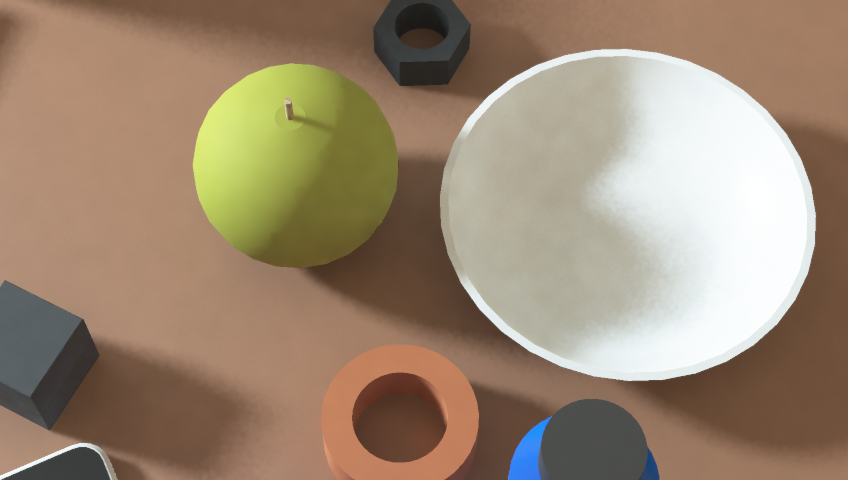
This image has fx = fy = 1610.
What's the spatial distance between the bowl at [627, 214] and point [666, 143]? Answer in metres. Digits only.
0.033
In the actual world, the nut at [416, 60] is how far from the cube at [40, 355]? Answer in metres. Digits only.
0.177
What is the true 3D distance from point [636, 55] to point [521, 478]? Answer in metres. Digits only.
0.189
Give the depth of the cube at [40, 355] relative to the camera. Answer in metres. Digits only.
0.533
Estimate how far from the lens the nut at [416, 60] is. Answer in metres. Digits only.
0.604
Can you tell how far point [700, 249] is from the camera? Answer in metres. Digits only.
0.583
